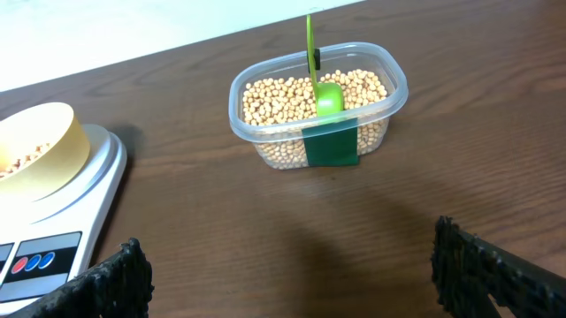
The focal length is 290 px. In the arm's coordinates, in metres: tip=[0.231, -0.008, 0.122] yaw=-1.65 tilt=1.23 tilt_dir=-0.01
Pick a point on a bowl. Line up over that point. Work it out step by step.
Bowl: pixel (36, 145)
Spot straight below the gripper: below the image
Gap right in the image ≈ -0.313 m
Gap up in the image ≈ 0.205 m
Image right, in the arm's axes = (cos(yaw), sin(yaw)) = (cos(-1.65), sin(-1.65)) = (-0.079, -0.997)
Image up, in the arm's axes = (-sin(yaw), cos(yaw)) = (0.997, -0.079)
Move = gap right · image right + gap up · image up = -0.313 · (-0.079, -0.997) + 0.205 · (0.997, -0.079) = (0.229, 0.296) m
New position = tip + move = (0.231, -0.008) + (0.229, 0.296) = (0.460, 0.288) m
Length of the move = √(0.229² + 0.296²) = 0.374 m
Lined up before moving (within 0.02 m)? 0.374 ≥ 0.02, so no
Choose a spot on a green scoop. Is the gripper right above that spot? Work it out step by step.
Green scoop: pixel (326, 88)
Spot straight below the gripper: below the image
Gap right in the image ≈ 0.032 m
Gap up in the image ≈ 0.200 m
Image right, in the arm's axes = (cos(yaw), sin(yaw)) = (cos(-1.65), sin(-1.65)) = (-0.079, -0.997)
Image up, in the arm's axes = (-sin(yaw), cos(yaw)) = (0.997, -0.079)
Move = gap right · image right + gap up · image up = 0.032 · (-0.079, -0.997) + 0.200 · (0.997, -0.079) = (0.197, -0.048) m
New position = tip + move = (0.231, -0.008) + (0.197, -0.048) = (0.428, -0.056) m
Length of the move = √(0.197² + (-0.048)²) = 0.203 m
Lined up (within 0.02 m)? 0.203 ≥ 0.02, so no
